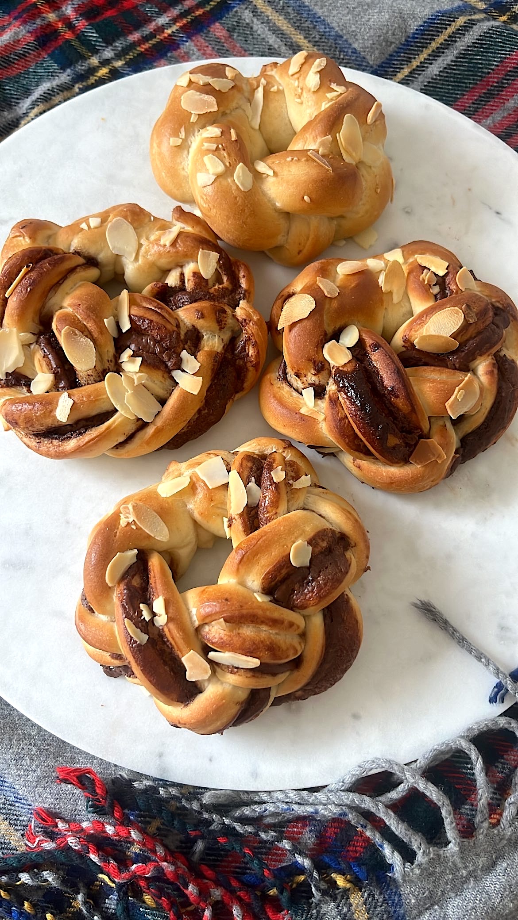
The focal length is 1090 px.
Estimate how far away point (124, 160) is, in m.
0.495
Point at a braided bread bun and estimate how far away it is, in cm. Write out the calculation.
Position in the image: (250, 601)
Edges: (106, 670), (346, 504)
Size in the image = √((346 - 106)² + (670 - 504)²) = 292 px
True size ≈ 11.0 cm
Distance = focal length × true size / size in the image = 1090 × 11.0 / 292 = 41.1 cm
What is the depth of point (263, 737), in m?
0.439
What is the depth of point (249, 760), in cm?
43.8
